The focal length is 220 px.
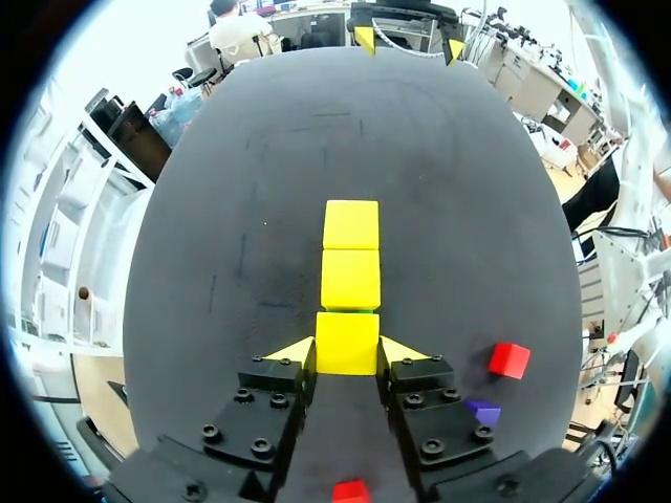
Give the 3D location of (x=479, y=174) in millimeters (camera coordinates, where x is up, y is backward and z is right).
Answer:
(109, -240, 178)

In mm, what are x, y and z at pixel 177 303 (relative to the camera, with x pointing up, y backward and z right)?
(-55, -199, -196)

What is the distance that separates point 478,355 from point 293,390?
0.629ft

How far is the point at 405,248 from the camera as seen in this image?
8.34 inches

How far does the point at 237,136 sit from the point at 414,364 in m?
0.359

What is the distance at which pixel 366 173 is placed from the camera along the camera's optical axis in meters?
0.241

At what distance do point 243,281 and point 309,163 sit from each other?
155mm

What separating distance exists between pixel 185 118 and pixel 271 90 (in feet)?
5.485

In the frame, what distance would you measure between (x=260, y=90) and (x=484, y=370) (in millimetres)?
560

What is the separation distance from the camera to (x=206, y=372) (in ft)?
0.576

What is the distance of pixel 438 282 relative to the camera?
0.200 meters

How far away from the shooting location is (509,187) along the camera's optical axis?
23.5 centimetres

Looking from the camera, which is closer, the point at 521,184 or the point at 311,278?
the point at 311,278

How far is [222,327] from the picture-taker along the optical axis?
0.192m

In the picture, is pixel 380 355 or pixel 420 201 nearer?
pixel 380 355

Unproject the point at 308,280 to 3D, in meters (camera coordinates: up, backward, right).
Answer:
(-0.022, -0.205, -0.035)

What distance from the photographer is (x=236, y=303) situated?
0.654 ft

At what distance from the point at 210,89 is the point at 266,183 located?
93.06 inches

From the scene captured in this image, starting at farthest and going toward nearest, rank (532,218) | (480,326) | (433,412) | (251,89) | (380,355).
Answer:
(251,89)
(532,218)
(480,326)
(380,355)
(433,412)

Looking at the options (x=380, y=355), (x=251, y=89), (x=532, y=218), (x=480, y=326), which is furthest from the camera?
(x=251, y=89)

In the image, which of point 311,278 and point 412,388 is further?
point 311,278

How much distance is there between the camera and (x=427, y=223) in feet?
0.720

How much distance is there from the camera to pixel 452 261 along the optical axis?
206 millimetres
